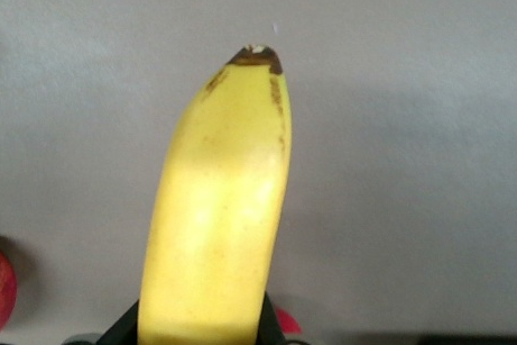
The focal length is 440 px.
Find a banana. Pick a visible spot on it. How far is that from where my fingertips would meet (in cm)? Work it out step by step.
Where the fingertips would meet: pixel (202, 329), depth ≈ 16.4 cm
Banana: pixel (224, 171), depth ≈ 11.7 cm
Forward = object depth - fingertip depth = 11.7 - 16.4 = -4.7 cm
Right of the fingertips ≈ 0.9 cm
Down from the fingertips ≈ -6.0 cm
Distance = √(forward² + right² + down²) = √((-4.7)² + 0.9² + (-6.0)²) = 7.7 cm
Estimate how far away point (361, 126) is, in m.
0.299
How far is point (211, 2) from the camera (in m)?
0.283
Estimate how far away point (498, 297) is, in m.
0.322
